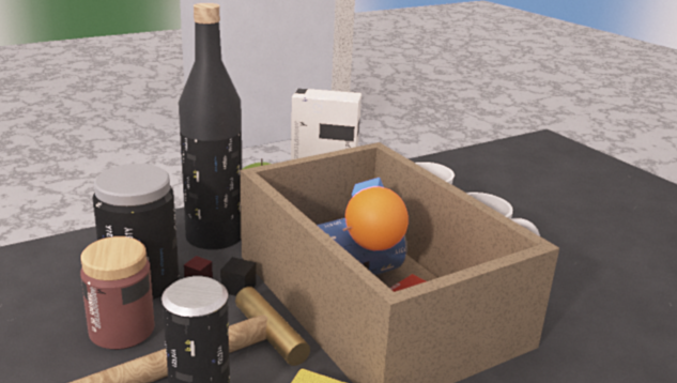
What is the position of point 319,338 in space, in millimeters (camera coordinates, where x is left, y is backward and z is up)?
(20, -702, -151)

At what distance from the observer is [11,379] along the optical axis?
63.2 centimetres

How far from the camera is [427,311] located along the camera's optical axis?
600mm

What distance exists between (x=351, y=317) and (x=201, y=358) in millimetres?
152

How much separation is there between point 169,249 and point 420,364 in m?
0.303

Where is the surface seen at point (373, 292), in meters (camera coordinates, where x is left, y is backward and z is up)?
(-0.030, -0.590, -0.087)

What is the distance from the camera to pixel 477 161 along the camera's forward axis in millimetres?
1157

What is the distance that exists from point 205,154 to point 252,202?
84mm

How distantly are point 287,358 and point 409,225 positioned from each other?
0.865 feet

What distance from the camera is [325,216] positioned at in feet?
2.882

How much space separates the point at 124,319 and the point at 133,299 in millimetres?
23

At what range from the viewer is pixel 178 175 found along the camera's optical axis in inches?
110.67

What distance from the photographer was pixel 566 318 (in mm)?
771

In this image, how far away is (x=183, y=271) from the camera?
2.665 ft

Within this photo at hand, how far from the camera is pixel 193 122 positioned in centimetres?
78.6

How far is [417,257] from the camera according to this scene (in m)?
0.850

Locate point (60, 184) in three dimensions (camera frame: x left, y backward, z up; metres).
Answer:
(1.128, -2.687, 0.027)

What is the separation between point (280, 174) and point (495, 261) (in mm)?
288
